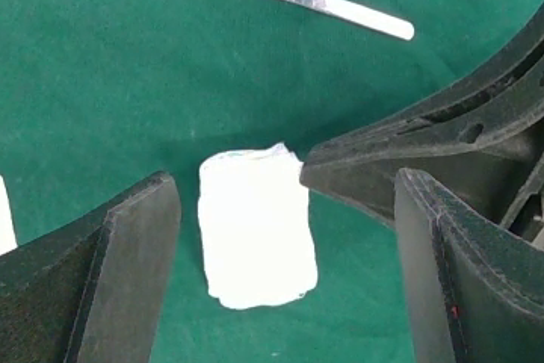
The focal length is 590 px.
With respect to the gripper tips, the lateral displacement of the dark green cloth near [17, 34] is 10.3 centimetres to the left.
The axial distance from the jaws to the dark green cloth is 8.2 centimetres.
